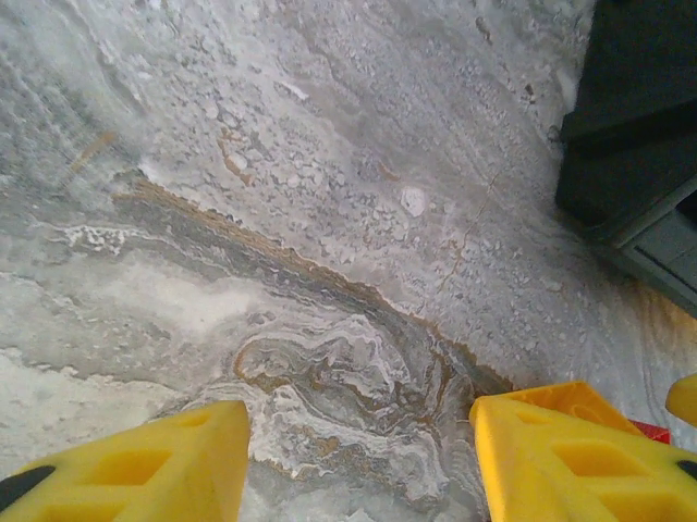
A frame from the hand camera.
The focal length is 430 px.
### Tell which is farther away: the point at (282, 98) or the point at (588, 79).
point at (588, 79)

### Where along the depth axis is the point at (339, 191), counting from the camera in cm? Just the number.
13.4

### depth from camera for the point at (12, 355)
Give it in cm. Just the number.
9.1

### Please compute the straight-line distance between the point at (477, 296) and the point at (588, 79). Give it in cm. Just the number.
11.8

